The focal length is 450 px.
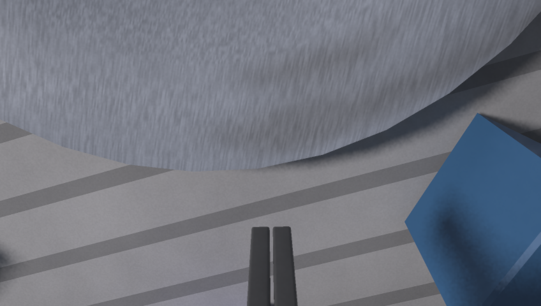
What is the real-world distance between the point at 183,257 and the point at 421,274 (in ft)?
0.294

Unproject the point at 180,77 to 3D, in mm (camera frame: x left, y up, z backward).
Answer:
(26, 22, -132)

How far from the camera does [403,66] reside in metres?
0.127

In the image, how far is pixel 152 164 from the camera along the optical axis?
138 mm

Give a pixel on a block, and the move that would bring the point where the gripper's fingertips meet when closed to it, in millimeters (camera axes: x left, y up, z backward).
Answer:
(483, 219), offset (-56, 3, -20)

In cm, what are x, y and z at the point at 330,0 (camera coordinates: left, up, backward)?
(-1.7, 4.3, -12.6)

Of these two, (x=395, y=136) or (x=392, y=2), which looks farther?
(x=395, y=136)

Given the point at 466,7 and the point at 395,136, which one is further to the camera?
the point at 395,136

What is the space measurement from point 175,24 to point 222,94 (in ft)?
0.080

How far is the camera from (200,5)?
0.428ft

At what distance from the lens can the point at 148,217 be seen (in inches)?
6.39

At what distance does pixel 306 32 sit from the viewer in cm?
12.8

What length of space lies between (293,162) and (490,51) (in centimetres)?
6.8

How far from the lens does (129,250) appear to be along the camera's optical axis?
0.550ft

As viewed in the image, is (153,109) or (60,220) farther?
(60,220)

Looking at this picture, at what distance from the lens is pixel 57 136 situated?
0.135m

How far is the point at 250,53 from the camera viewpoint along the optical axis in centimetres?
13.0

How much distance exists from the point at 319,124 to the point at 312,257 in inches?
2.29
